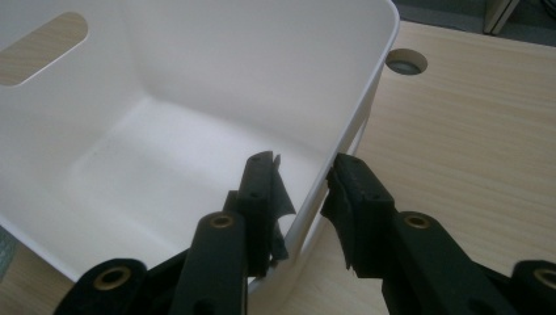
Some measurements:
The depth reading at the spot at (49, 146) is 26 cm.
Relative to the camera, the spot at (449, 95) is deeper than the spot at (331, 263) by 8 cm.
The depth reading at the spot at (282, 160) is 27 cm.
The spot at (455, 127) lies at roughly 28 cm from the camera.
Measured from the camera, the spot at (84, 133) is 28 cm away.
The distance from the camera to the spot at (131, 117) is 30 cm.
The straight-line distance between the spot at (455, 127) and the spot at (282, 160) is 18 cm.
